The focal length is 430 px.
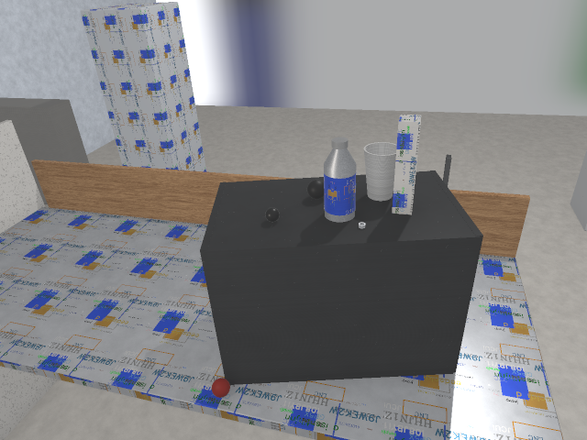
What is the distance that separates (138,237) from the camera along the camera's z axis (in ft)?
5.019

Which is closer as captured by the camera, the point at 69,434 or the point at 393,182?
the point at 393,182

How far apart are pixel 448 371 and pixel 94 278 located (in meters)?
1.045

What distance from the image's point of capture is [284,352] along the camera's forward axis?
91.7 centimetres

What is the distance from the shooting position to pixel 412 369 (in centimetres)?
95.2

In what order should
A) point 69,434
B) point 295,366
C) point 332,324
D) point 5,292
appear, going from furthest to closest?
point 69,434 > point 5,292 > point 295,366 > point 332,324

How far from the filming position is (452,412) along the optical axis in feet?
2.881

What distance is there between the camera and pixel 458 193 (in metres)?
1.308

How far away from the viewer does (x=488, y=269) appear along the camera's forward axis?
1271 millimetres

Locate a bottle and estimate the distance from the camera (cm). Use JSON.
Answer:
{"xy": [339, 182], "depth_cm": 80.4}

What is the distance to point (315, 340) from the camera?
2.956ft

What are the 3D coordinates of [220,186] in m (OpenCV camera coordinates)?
(-0.171, -0.079, 1.015)

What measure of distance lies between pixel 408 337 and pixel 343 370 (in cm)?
16.3

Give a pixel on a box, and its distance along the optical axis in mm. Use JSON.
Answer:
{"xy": [405, 163], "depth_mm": 806}

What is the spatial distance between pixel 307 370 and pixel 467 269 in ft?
1.320

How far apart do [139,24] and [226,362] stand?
194.1 cm

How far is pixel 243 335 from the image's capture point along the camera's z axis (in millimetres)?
891

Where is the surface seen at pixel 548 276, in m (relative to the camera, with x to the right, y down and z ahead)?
(1.409, 0.312, 2.390)

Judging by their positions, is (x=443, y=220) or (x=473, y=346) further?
(x=473, y=346)

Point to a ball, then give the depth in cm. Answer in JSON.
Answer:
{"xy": [220, 388], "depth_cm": 91.8}
